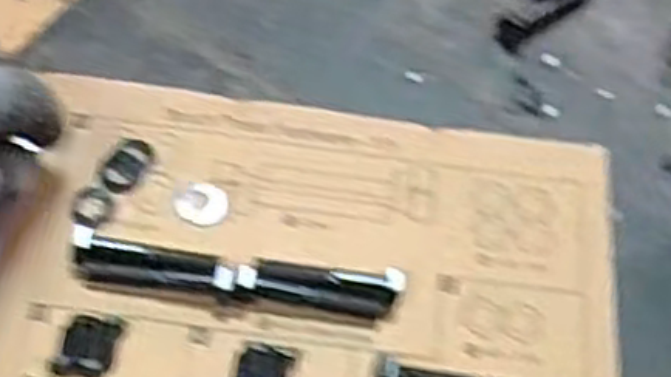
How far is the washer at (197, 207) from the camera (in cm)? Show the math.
Edge pixels: (173, 205), (229, 205)
Actual span ~ 2.4 cm
Apparent span = 229 - 173 = 56 px
Focal length ~ 1040 px
Distance from the camera = focal length * actual span / apparent span = 1040 * 2.4 / 56 = 44.6 cm
